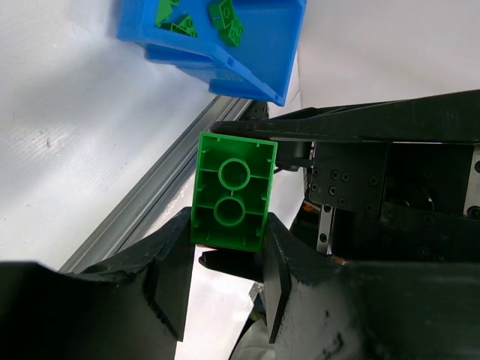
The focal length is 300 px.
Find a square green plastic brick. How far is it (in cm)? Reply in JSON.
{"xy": [234, 176], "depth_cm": 13.2}
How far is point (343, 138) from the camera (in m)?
0.135
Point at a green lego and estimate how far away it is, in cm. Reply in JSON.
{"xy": [227, 14], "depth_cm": 41.5}
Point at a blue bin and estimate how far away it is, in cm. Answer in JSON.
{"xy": [272, 37], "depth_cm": 44.0}
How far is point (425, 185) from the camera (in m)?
0.148
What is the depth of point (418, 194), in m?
0.151
